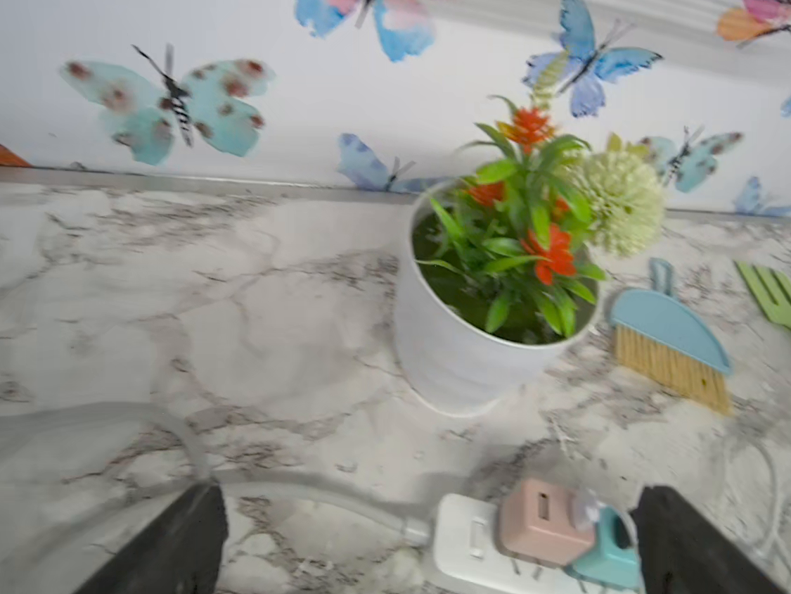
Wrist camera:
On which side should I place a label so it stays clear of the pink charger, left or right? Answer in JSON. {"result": "left"}
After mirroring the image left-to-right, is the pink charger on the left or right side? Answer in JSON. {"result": "left"}
